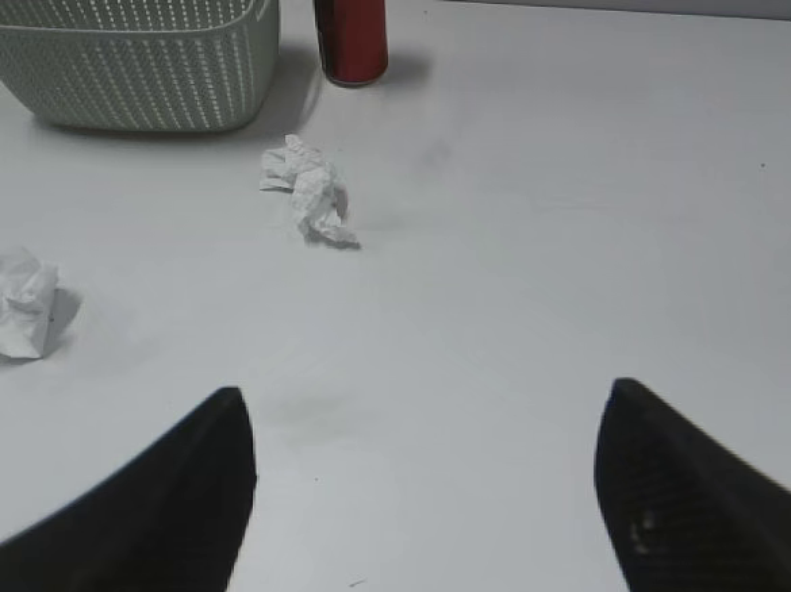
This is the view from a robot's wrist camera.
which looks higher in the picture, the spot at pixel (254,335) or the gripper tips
In the picture, the spot at pixel (254,335) appears higher than the gripper tips.
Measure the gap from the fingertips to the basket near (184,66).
40.0cm, roughly.
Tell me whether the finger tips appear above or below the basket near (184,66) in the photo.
The finger tips appear below the basket near (184,66) in the photo.
